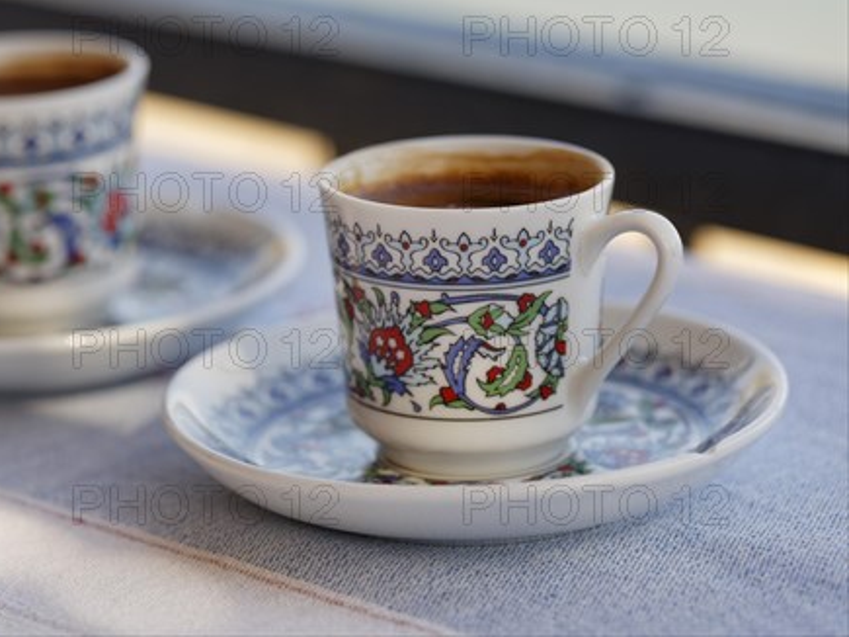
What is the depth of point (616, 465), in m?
0.742
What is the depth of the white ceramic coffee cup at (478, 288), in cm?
72.2
